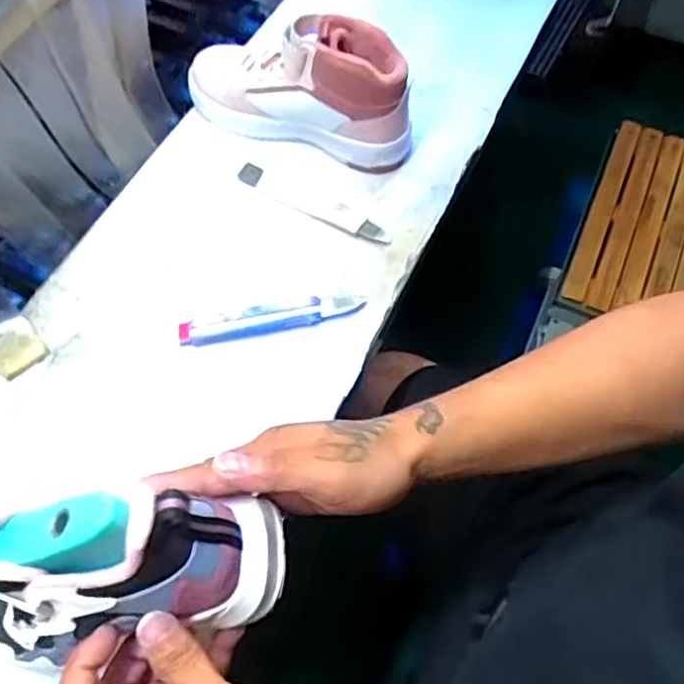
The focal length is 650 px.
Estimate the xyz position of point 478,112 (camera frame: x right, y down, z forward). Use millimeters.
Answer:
(233, -392, 1111)

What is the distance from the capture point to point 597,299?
88.6cm

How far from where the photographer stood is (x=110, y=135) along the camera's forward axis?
0.635 m

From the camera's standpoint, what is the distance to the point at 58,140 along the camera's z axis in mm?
581

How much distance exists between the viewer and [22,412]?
54.3cm

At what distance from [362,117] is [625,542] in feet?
1.385

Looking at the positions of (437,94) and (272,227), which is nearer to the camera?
(272,227)

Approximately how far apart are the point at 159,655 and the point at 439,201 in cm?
47.3

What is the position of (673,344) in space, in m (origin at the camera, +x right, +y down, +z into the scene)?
(0.204, 0.002, 0.401)

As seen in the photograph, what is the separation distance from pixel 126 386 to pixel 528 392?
1.113 feet

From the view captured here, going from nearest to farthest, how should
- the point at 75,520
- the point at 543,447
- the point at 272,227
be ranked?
the point at 75,520
the point at 543,447
the point at 272,227

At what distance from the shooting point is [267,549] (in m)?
0.374

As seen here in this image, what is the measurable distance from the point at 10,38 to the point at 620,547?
0.530 metres

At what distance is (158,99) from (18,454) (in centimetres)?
38.2

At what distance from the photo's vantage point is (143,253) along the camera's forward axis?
1.972 ft

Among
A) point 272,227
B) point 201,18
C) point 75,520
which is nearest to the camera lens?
point 75,520

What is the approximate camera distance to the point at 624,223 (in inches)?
37.87

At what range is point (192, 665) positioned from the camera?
1.121 feet

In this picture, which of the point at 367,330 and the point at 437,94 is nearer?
the point at 367,330

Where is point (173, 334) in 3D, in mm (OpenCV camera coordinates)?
(-147, -7, 568)

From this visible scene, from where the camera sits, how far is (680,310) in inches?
16.32

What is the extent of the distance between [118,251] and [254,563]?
351 mm

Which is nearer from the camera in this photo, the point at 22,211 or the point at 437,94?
the point at 22,211
